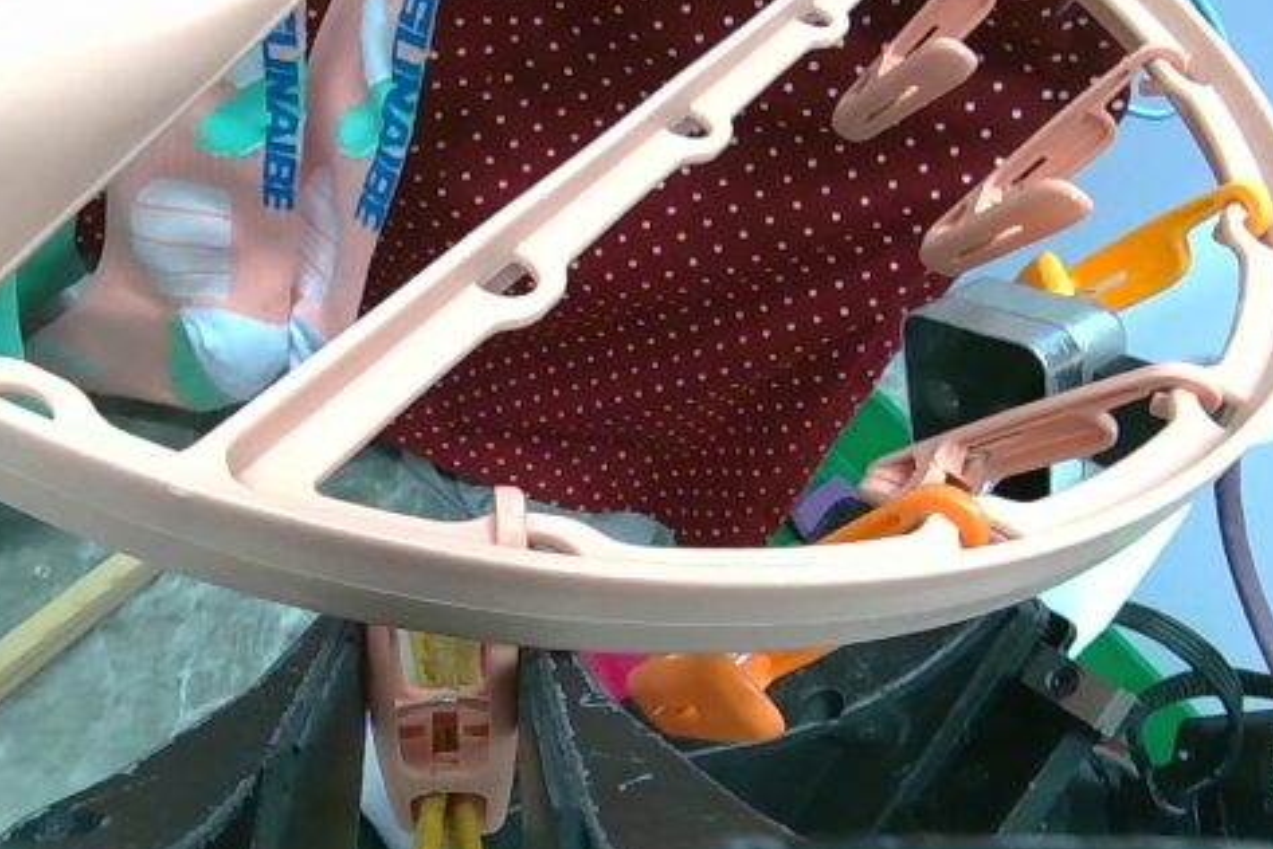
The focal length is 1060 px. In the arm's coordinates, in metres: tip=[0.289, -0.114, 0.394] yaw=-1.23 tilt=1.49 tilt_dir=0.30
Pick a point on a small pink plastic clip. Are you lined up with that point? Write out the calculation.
Small pink plastic clip: at (441, 745)
Where the gripper would land, going straight down: (448, 634)
Offset right in the picture: about -0.004 m
Offset up in the picture: about -0.019 m
Picture right, in the arm's axes = (cos(yaw), sin(yaw)) = (cos(-1.23), sin(-1.23)) = (0.334, -0.942)
Picture up, in the arm's axes = (-sin(yaw), cos(yaw)) = (0.942, 0.334)
Move = offset right * picture right + offset up * picture up = -0.004 * (0.334, -0.942) + (-0.019) * (0.942, 0.334) = (-0.019, -0.003) m
New position = tip + move = (0.289, -0.114) + (-0.019, -0.003) = (0.270, -0.117) m
Length of the move = sqrt((-0.019)^2 + (-0.003)^2) = 0.019 m
Lined up (within 0.02 m)? 0.019 < 0.02, so yes
